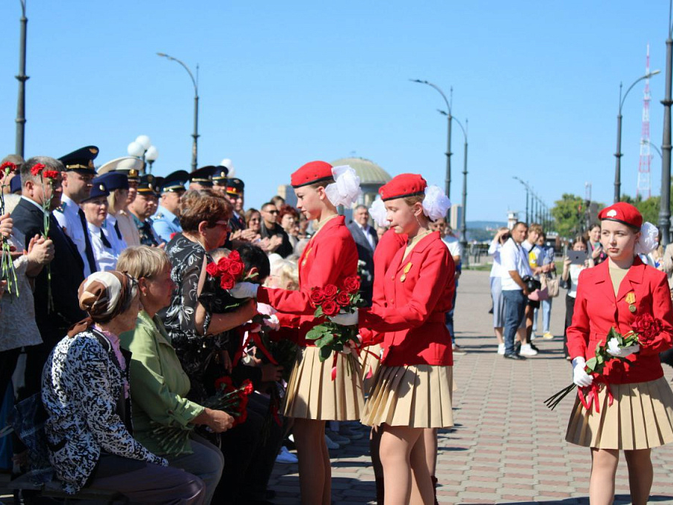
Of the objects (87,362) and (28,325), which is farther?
(28,325)

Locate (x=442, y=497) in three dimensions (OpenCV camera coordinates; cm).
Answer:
(72, 167, 602)

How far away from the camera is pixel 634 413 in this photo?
4889 millimetres

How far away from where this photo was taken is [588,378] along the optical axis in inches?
194

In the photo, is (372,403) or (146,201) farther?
(146,201)

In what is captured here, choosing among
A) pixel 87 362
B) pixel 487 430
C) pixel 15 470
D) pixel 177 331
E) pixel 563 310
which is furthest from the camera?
pixel 563 310

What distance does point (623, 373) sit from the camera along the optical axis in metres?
4.95

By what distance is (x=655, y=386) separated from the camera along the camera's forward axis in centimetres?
496

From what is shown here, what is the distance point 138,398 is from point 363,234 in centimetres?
673

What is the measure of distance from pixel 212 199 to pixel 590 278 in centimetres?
227

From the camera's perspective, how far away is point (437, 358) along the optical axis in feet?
15.6

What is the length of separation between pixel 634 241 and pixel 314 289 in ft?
6.59

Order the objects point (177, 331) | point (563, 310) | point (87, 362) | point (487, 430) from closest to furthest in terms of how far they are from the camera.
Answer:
point (87, 362)
point (177, 331)
point (487, 430)
point (563, 310)

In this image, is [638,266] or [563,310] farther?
[563,310]

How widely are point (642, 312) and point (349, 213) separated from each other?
15.9 meters

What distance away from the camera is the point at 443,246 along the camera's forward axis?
4.81 metres

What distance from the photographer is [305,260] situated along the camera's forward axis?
5.05 m

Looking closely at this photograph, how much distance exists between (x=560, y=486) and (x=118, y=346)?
3658 mm

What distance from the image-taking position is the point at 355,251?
5019mm

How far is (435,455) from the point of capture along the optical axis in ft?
18.2

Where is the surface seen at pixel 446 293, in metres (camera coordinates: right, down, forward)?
(0.61, 0.23, 4.85)

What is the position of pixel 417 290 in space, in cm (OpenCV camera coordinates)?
(43, 20, 468)

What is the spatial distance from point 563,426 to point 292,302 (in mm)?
4940
